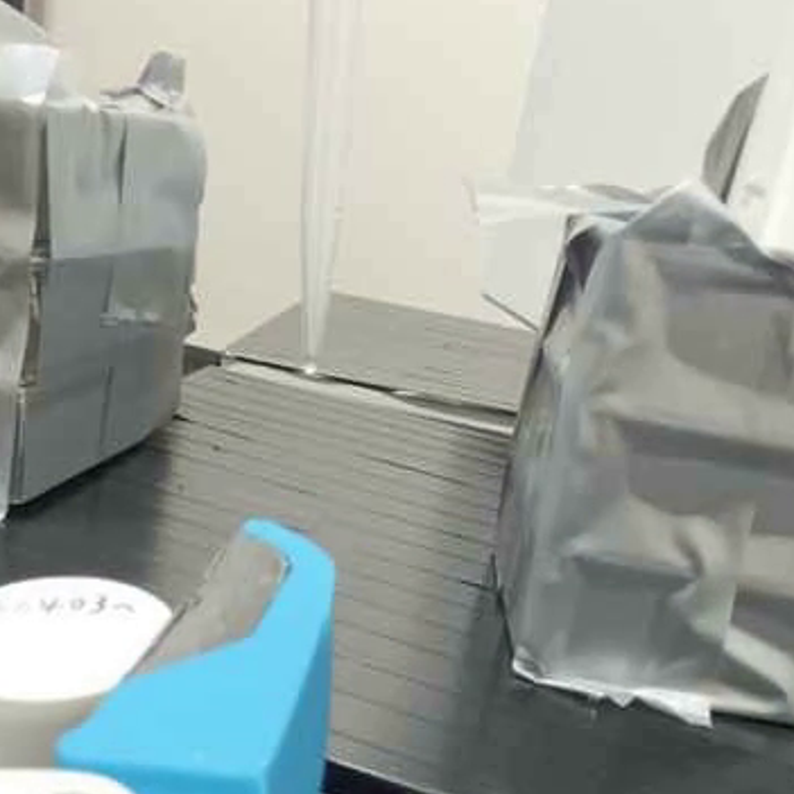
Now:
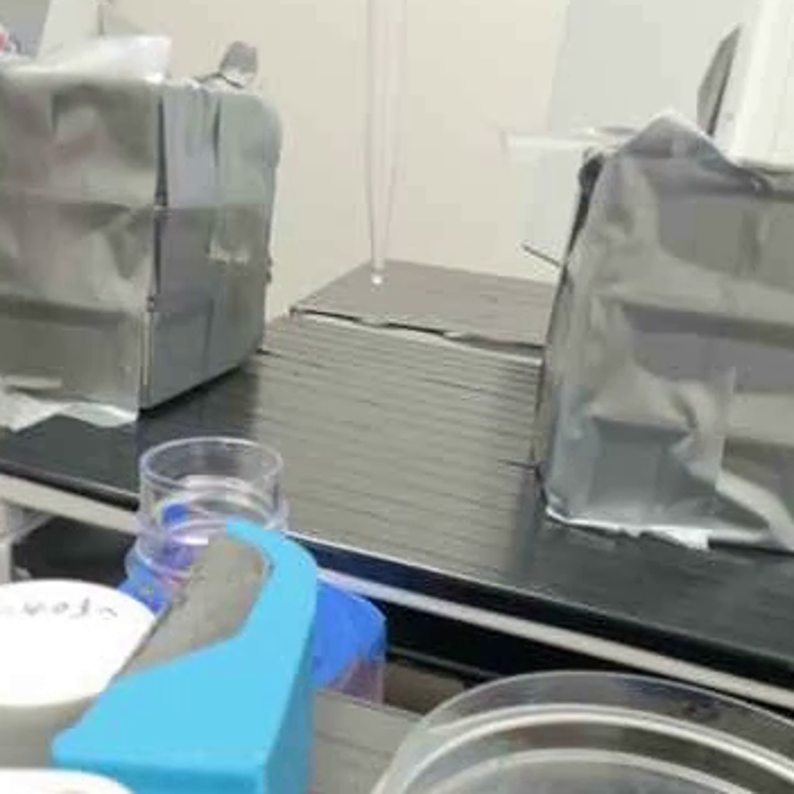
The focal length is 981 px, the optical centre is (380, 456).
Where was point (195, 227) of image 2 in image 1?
[89, 281]
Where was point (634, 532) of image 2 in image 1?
[621, 700]
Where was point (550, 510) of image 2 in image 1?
[517, 665]
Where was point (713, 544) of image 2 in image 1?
[717, 715]
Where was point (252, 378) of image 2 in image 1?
[161, 456]
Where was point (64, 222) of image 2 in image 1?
out of view
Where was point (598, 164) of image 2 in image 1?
[591, 240]
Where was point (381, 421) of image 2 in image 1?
[313, 520]
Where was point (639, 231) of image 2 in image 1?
[643, 331]
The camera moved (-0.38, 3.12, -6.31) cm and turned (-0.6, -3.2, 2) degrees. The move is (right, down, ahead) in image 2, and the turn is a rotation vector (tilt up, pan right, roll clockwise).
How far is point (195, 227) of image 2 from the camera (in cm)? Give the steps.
In image 1: (89, 281)
Lens distortion: small
Corrected for the turn = (89, 281) rotated by (0.6, 3.2, -2) degrees = (141, 282)
Shift in y = 282 - 227 = 55 px
Pixels from centre = 282 - 456 = -174 px
Depth = (focal length * move down - pixels from centre * move ahead) / shift = (981 * 3.12 - (-174) * (-6.31)) / 55 = (3060.72 - 1097.94) / 55 = 1962.78 / 55 = 35.7 cm
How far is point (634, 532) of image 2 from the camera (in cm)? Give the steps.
In image 1: (621, 700)
Lens distortion: small
Corrected for the turn = (621, 700) rotated by (0.6, 3.2, -2) degrees = (688, 683)
Shift in y = 683 - 532 = 151 px
Pixels from centre = 683 - 456 = 227 px
Depth = (focal length * move down - pixels from centre * move ahead) / shift = (981 * 3.12 - 227 * (-6.31)) / 151 = (3060.72 - (-1432.37)) / 151 = 4493.09 / 151 = 29.8 cm
